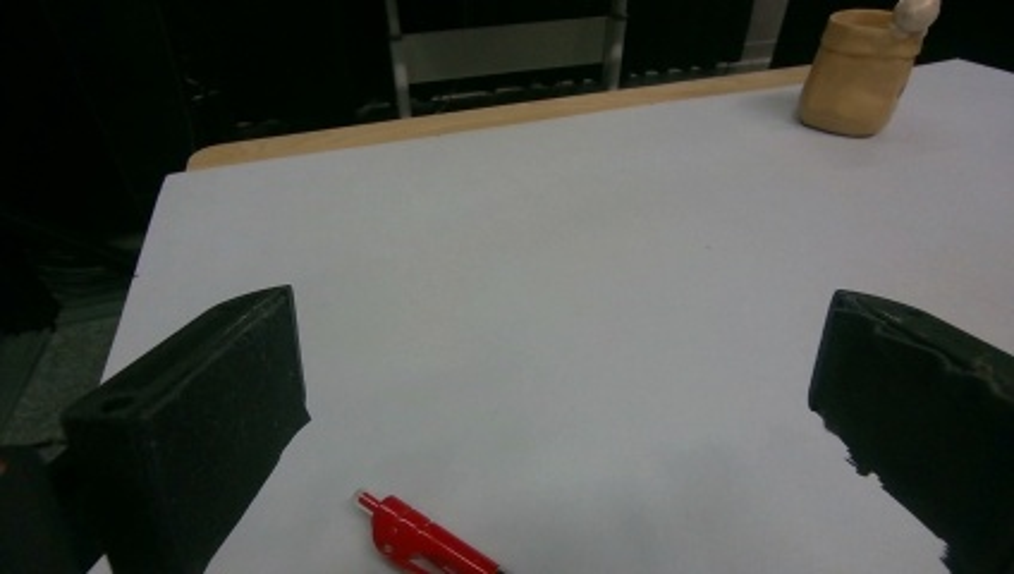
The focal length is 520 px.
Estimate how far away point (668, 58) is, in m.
2.484
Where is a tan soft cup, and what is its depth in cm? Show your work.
Location: (859, 70)
Endpoints: (815, 56), (902, 89)
Apparent size = √((902 − 815)² + (89 − 56)²) = 93 px
True size ≈ 6.8 cm
Depth = focal length × true size / apparent size = 520 × 6.8 / 93 = 38.0 cm
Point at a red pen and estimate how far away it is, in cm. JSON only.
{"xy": [412, 541], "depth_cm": 15.7}
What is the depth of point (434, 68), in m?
1.719
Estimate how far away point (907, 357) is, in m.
0.071
